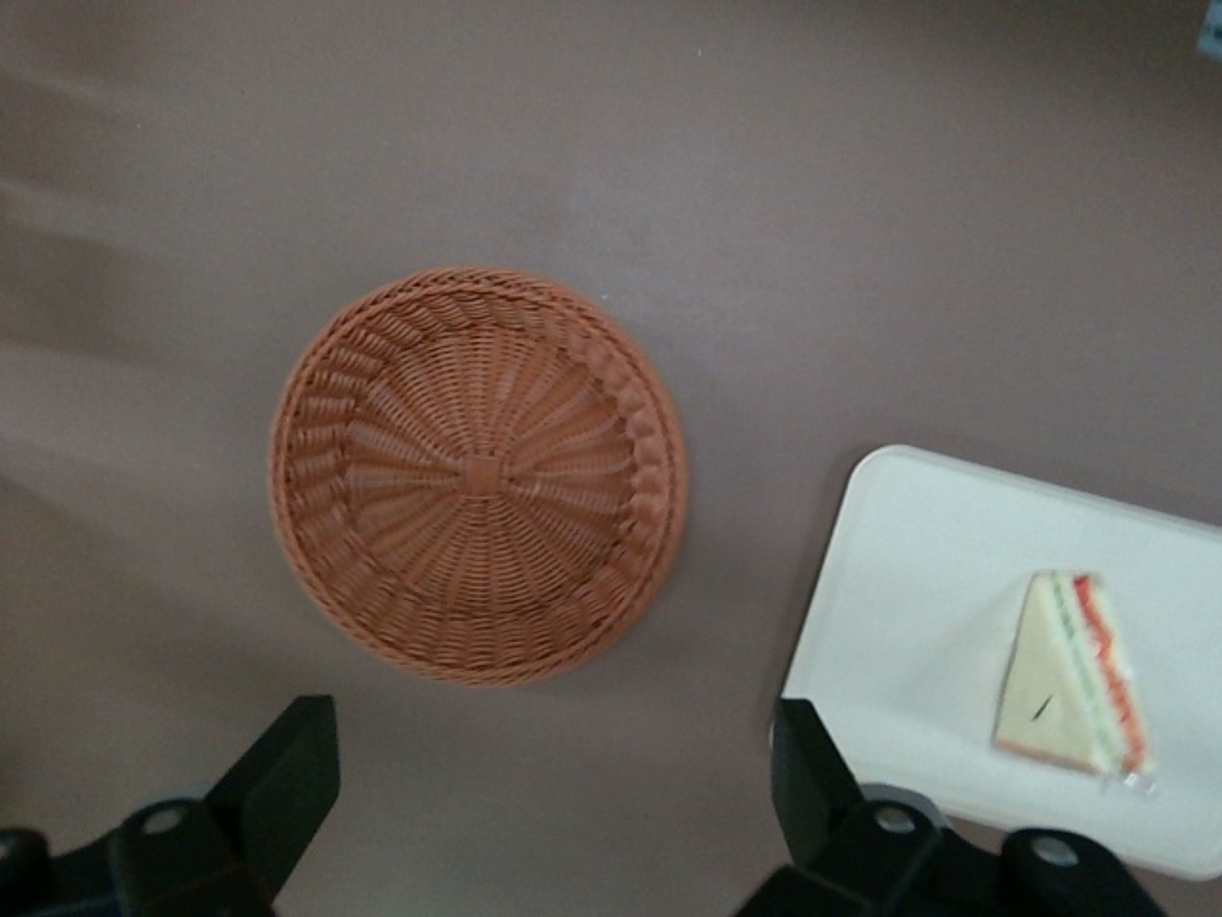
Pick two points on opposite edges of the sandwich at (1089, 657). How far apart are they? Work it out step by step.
Actual size ≈ 14.0 cm
Endpoints: (1069, 766), (1102, 592)
Size in pixels = √((1102 − 1069)² + (766 − 592)²) = 177 px
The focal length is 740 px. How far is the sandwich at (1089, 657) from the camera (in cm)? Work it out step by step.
Distance = focal length × actual size / size in pixels = 740 × 14.0 / 177 = 58.5 cm
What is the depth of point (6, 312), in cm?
56.7
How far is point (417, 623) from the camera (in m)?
0.55
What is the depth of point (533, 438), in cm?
54.5
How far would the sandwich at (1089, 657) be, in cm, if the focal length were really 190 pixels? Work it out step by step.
Distance = focal length × actual size / size in pixels = 190 × 14.0 / 177 = 15.0 cm
